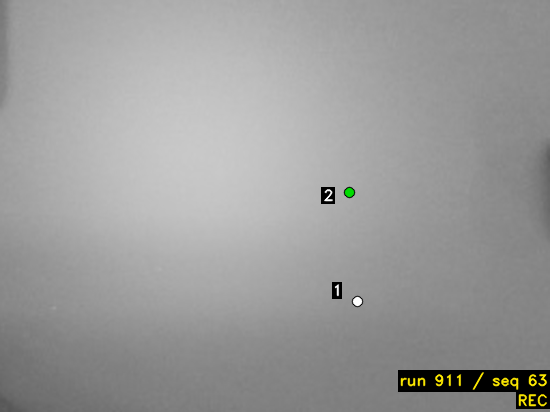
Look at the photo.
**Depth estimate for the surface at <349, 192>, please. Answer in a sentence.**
By my estimate, the surface at <349, 192> is 59.1 cm from the camera.

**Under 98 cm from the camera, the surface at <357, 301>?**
Yes.

